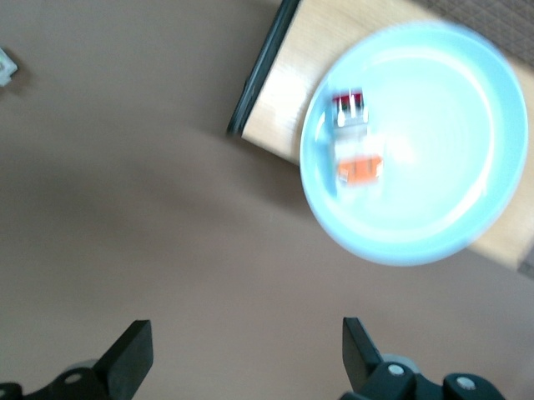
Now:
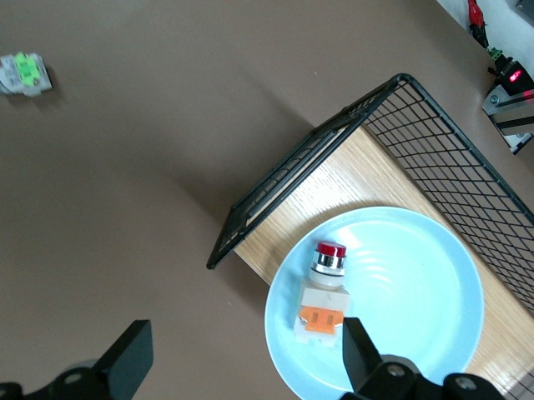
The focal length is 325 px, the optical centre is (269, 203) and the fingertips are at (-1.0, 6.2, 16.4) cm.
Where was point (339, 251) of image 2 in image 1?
[355, 97]
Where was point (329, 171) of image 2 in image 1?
[315, 20]
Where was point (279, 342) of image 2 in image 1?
[330, 210]
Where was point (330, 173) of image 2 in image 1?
[318, 23]
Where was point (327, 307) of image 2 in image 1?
[362, 156]
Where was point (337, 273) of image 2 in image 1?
[360, 121]
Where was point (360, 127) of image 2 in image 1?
out of view
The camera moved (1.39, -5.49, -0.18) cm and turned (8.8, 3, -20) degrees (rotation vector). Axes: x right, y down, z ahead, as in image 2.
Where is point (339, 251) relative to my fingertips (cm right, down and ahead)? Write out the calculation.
Same point in image 1: (355, 97)
Lens distortion: small
Corrected for the turn = (355, 97) rotated by (-8.8, -3, 20) degrees = (356, 181)
Shift in y = 181 - 251 = -70 px
Pixels from centre = 181 - 203 = -22 px
Depth = (focal length · move down - pixels from centre · move ahead) / shift = (325 · (-5.49) - (-22) · (-0.18)) / (-70) = (-1784.25 - 3.96) / (-70) = -1788.21 / (-70) = 25.5 cm
Right of the camera = (x - centre x) · depth / focal length = (339 - 269) · 25.5 / 325 = 5.5 cm
Down from the camera = (y - centre y) · depth / focal length = (251 - 203) · 25.5 / 325 = 3.8 cm
Offset = (right, down, depth) - fingertips = (5.5, 3.8, 25.5) - (-1.0, 6.2, 16.4) = (6.5, -2.4, 9.1) cm
Between the fingers? no
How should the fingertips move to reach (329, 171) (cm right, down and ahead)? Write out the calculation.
Same point in image 1: (315, 20)
Lens distortion: small
Corrected for the turn = (315, 20) rotated by (-8.8, -3, 20) degrees = (343, 103)
Shift in y = 103 - 171 = -68 px
Pixels from centre = 103 - 203 = -100 px
Depth = (focal length · move down - pixels from centre · move ahead) / shift = (325 · (-5.49) - (-100) · (-0.18)) / (-68) = (-1784.25 - 18) / (-68) = -1802.25 / (-68) = 26.5 cm
Right of the camera = (x - centre x) · depth / focal length = (329 - 269) · 26.5 / 325 = 4.9 cm
Down from the camera = (y - centre y) · depth / focal length = (171 - 203) · 26.5 / 325 = -2.6 cm
Offset = (right, down, depth) - fingertips = (4.9, -2.6, 26.5) - (-1.0, 6.2, 16.4) = (5.9, -8.8, 10.1) cm
Between the fingers? no
